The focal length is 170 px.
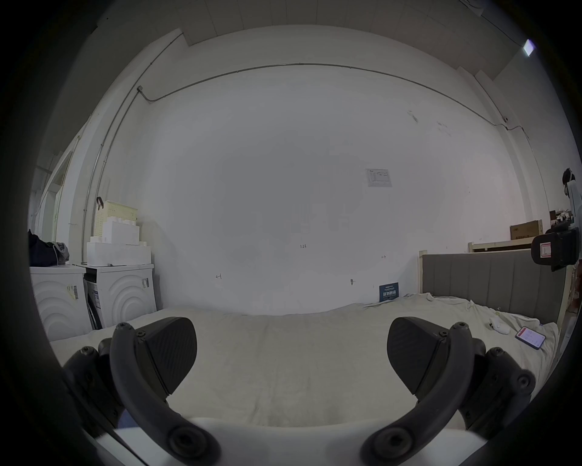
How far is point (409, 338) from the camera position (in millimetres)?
58

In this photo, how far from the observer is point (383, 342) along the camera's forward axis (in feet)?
1.806

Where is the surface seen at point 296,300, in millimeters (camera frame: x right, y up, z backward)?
(33, -478, -1164)

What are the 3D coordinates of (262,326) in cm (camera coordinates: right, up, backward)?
(-16.6, -52.5, -87.3)

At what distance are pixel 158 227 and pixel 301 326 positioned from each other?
1.444 metres

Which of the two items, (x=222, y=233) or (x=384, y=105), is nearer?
(x=222, y=233)

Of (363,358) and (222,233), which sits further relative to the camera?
(222,233)

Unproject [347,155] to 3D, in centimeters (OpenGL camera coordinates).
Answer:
(46.4, 64.4, -128.3)

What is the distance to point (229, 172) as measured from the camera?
1293 mm

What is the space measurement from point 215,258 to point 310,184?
90.9cm

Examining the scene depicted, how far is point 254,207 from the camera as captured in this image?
1.254 meters

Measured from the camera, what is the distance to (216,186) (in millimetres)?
1283

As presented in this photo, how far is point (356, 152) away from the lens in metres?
1.286

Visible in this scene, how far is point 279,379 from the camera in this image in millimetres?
420

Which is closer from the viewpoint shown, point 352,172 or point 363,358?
point 363,358

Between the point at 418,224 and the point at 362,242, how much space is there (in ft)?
1.871

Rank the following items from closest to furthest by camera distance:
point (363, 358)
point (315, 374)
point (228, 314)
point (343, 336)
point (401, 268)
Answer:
1. point (315, 374)
2. point (363, 358)
3. point (343, 336)
4. point (228, 314)
5. point (401, 268)

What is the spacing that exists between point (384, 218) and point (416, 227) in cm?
32.8

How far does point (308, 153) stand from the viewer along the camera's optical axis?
129.2 centimetres

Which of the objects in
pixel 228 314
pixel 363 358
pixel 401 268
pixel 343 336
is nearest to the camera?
pixel 363 358

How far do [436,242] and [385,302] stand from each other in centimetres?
76.1

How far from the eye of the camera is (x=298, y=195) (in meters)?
1.255

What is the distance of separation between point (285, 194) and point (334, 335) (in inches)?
38.65
